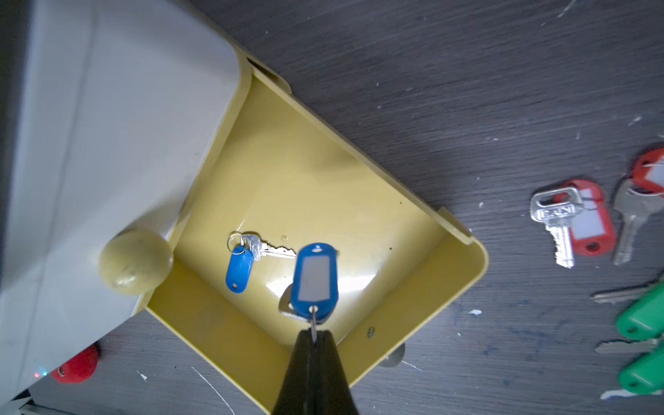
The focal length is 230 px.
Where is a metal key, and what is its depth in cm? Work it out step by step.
Position in the image: (554, 215)
Endpoints: (554, 189), (562, 266)
Apparent size = √((562 - 554)² + (266 - 189)²) = 77 px
Real size ≈ 5.1 cm
Distance = focal length · real size / apparent size = 230 · 5.1 / 77 = 15.2 cm
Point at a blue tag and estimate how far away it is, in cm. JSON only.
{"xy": [240, 263], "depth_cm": 22.3}
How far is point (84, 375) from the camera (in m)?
0.311
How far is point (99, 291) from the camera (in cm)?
12.1
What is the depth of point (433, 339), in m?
0.197
